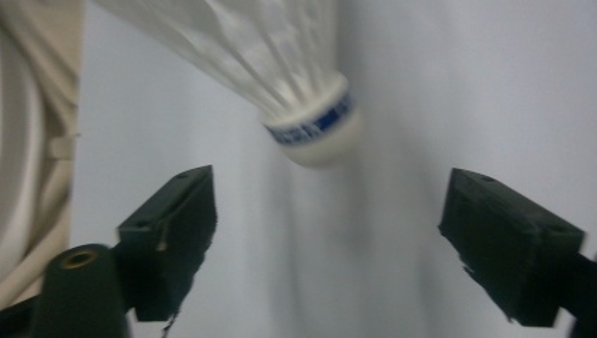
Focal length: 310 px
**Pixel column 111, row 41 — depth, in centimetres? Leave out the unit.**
19.8

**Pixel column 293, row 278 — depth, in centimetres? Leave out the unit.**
17.6

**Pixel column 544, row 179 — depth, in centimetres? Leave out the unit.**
20.8

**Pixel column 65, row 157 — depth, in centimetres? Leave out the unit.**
23.0

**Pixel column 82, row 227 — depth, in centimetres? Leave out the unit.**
17.2

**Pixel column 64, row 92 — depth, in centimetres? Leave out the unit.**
23.7

